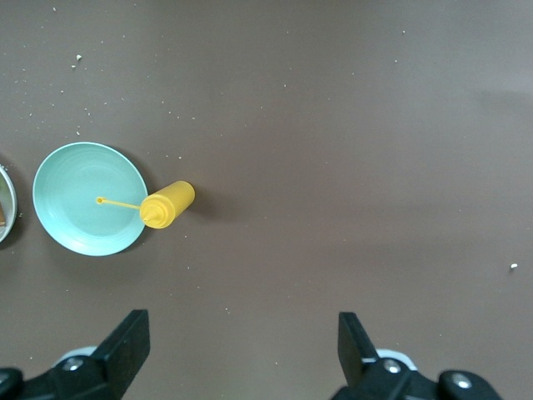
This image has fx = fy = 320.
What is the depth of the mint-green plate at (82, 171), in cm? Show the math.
Physical size ≈ 19.7 cm
Opposite edges: (90, 142), (90, 255)
Apparent size = 255 - 142 = 113 px
Distance = focal length · physical size / apparent size = 320 · 19.7 / 113 = 55.8 cm
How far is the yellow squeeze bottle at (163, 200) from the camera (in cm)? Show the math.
Physical size ≈ 4.4 cm
Opposite edges: (155, 192), (178, 215)
Apparent size = √((178 - 155)² + (215 - 192)²) = 33 px
Distance = focal length · physical size / apparent size = 320 · 4.4 / 33 = 42.7 cm
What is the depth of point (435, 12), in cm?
51.0
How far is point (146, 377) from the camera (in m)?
0.644
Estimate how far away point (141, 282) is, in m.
0.603
